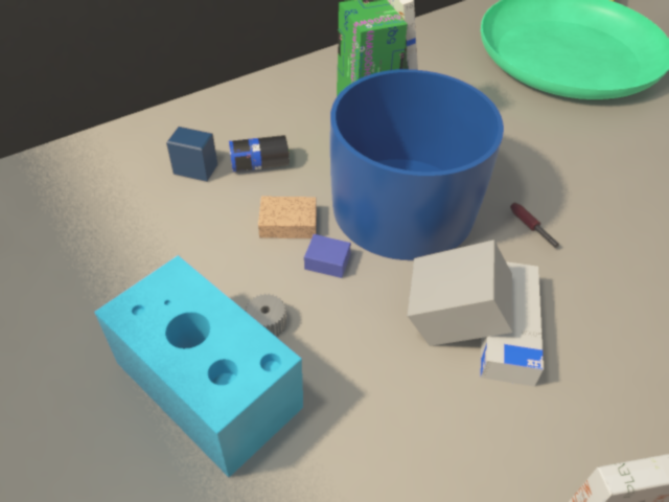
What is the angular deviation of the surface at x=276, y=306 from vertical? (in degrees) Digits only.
90
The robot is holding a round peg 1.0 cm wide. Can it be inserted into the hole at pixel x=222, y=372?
yes
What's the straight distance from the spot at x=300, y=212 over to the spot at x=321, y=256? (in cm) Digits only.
6.0
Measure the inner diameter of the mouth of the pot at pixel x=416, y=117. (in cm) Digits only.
14.6
